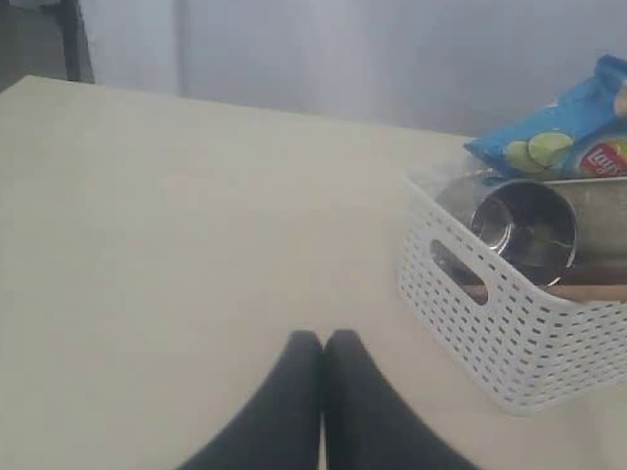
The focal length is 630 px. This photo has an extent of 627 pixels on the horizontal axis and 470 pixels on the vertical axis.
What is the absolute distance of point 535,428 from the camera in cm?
35.2

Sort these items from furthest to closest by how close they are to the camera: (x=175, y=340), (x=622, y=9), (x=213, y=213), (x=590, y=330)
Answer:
(x=622, y=9)
(x=213, y=213)
(x=175, y=340)
(x=590, y=330)

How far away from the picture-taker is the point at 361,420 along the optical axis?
83 millimetres

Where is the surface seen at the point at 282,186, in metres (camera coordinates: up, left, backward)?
(0.043, 0.028, -0.554)

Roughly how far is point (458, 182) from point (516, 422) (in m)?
0.15

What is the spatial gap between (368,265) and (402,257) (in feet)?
0.14

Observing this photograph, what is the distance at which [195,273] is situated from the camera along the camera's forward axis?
0.43m

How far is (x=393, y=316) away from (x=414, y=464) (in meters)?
0.35

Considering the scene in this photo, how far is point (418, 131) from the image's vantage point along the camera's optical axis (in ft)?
2.30

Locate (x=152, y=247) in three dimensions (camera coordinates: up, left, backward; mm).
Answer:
(-9, 115, -452)

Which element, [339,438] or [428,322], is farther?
[428,322]

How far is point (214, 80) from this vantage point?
92.4cm

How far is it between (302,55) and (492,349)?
624 mm

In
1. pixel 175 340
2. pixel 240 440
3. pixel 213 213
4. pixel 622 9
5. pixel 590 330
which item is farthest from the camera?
pixel 622 9

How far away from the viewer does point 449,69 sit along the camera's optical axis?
0.88 metres

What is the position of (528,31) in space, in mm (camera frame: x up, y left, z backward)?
(278, -293, -849)

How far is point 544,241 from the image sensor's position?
0.36m

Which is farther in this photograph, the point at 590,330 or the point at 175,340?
the point at 175,340

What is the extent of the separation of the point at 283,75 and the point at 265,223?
0.46 metres

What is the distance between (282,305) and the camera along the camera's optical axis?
0.42 metres

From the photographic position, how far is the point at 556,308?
0.31 m

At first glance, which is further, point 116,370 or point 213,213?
point 213,213

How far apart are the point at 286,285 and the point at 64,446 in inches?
6.84
